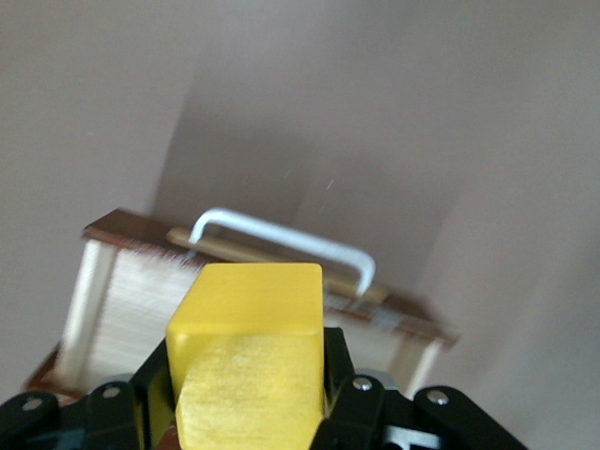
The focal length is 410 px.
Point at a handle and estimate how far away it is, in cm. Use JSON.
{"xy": [318, 247], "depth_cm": 36.7}
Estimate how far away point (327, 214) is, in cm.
50.9
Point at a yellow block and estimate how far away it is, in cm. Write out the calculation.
Location: (243, 334)
Edge pixels: (168, 356), (322, 356)
Size in pixels = 322 - 168 = 154 px
Real size ~ 5.0 cm
Distance from the camera = focal length * real size / size in pixels = 410 * 5.0 / 154 = 13.3 cm
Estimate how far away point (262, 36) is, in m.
0.454
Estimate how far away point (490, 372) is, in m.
0.573
